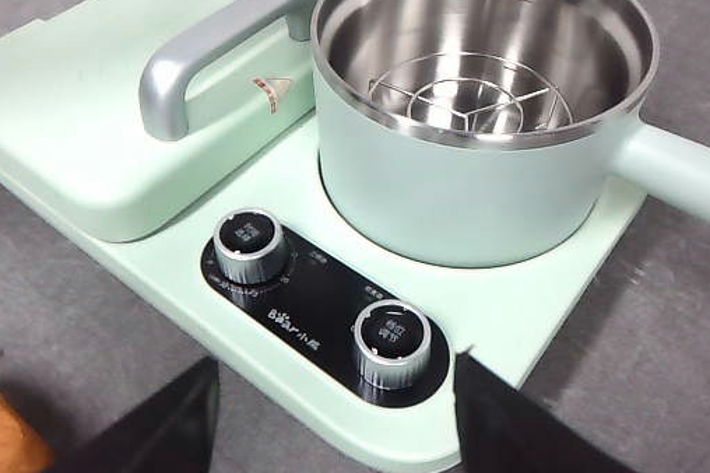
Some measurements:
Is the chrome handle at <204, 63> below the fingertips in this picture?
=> No.
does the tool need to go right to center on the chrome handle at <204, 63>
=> No.
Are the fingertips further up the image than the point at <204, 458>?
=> Yes.
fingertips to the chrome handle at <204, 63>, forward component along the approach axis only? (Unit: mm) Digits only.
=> 214
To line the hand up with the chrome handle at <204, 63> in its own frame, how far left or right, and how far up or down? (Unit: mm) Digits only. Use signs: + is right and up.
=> [-64, 34]
